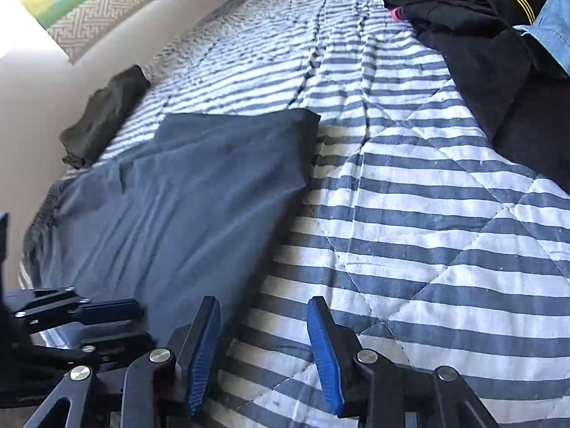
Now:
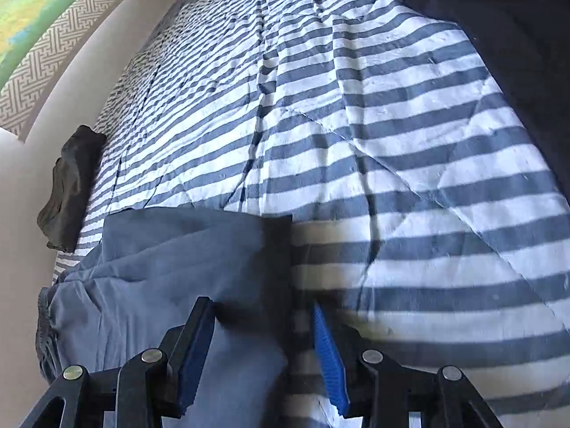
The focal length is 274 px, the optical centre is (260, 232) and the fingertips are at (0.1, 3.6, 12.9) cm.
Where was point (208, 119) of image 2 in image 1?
[265, 75]
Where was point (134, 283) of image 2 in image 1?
[188, 150]
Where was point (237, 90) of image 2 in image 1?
[291, 62]
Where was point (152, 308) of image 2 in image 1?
[193, 171]
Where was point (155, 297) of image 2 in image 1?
[203, 158]
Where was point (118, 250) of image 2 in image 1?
[172, 135]
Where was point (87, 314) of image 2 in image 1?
[105, 199]
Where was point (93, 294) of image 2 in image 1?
[124, 174]
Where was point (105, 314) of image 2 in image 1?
[131, 193]
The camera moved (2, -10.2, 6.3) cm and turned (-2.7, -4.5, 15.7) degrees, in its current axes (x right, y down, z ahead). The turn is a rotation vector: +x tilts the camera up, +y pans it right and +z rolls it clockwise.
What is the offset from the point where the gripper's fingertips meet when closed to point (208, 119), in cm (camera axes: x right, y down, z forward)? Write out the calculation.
Same point in image 1: (265, 75)
Lens distortion: too large to triangulate
Depth ≈ 22.4 cm
Right of the camera ≈ -4.5 cm
Down from the camera ≈ -9.9 cm
From the fingertips = (right, down, depth) − fingertips = (-4.5, -9.9, 22.4) − (0.1, 3.6, 12.9) = (-4.6, -13.5, 9.5) cm
Is that point where the fingertips would close? no
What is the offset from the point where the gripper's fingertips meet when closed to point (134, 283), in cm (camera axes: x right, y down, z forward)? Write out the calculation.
Same point in image 1: (188, 150)
Lens distortion: significant, but it mostly cancels in the depth
Without the rotation = (188, 150) rotated by (2.7, 4.5, -15.7) degrees = (189, 157)
Disparity in y = 157 − 283 = -126 px
Pixels from centre = 157 − 232 = -75 px
Depth = (focal length × move down − pixels from centre × move ahead) ÷ disparity = (274 × (-10.2) − (-75) × 6.3) ÷ (-126) = (-2794.8 − (-472.5)) ÷ (-126) = -2322.3 ÷ (-126) = 18.4 cm
Right of the camera ≈ -9.2 cm
Down from the camera ≈ 3.7 cm
From the fingertips = (right, down, depth) − fingertips = (-9.2, 3.7, 18.4) − (0.1, 3.6, 12.9) = (-9.3, 0.1, 5.5) cm
Is that point where the fingertips would close? no
